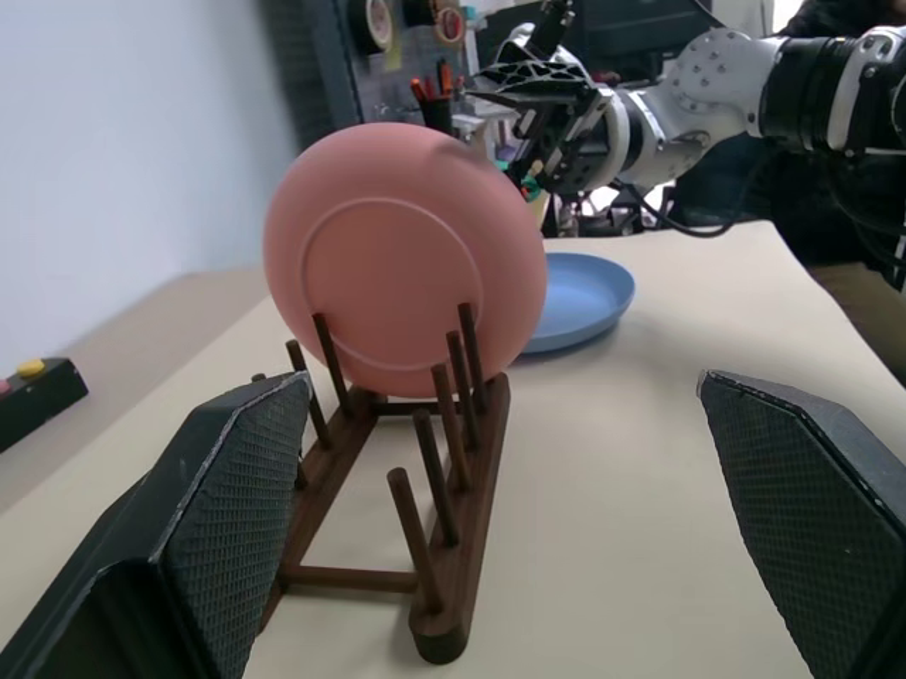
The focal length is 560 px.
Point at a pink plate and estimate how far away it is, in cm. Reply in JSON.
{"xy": [394, 227], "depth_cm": 31.9}
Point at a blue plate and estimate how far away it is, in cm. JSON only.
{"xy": [589, 289], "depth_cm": 53.8}
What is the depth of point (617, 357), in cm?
42.5
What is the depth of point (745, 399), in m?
0.086
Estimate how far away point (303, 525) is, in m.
0.304
